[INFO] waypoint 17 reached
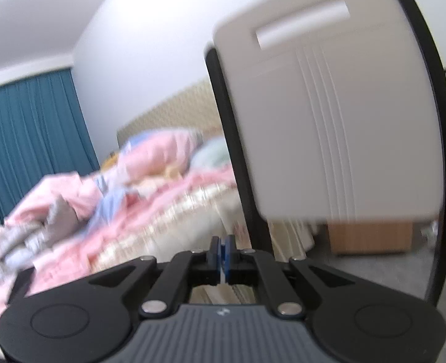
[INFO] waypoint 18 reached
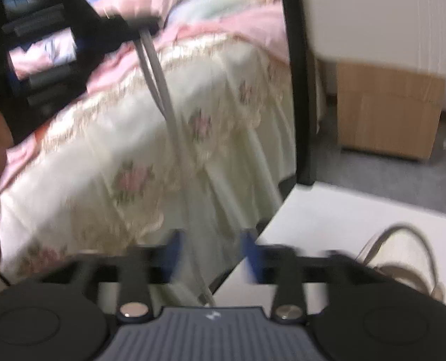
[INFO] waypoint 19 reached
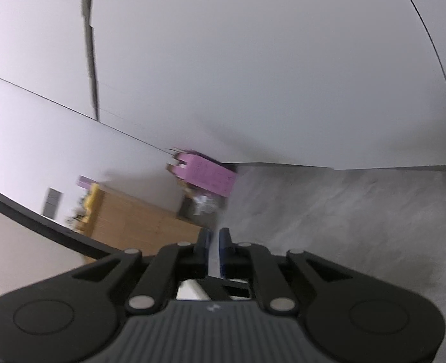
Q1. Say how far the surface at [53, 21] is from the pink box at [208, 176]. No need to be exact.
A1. around 3 feet

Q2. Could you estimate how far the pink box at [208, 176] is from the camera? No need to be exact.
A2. around 4 feet

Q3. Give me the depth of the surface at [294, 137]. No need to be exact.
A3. around 2 feet

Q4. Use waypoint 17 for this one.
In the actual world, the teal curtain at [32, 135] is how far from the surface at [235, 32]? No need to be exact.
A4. around 10 feet

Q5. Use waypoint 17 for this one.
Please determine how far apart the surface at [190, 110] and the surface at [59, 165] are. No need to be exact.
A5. around 7 feet

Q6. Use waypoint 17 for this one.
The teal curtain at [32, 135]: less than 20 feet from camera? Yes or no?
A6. yes

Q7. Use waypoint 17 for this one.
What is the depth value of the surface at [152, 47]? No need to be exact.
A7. around 5 feet

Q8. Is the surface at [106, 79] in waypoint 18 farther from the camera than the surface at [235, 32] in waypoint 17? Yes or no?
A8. yes

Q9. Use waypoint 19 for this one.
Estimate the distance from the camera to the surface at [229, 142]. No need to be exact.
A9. around 3 feet

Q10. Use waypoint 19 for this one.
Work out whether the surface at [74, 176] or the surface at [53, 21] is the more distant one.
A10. the surface at [74, 176]

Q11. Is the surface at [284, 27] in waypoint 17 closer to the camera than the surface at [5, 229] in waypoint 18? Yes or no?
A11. no

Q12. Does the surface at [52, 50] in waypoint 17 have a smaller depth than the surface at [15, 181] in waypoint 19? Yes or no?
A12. no

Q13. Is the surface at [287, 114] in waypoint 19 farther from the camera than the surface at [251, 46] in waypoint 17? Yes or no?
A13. yes

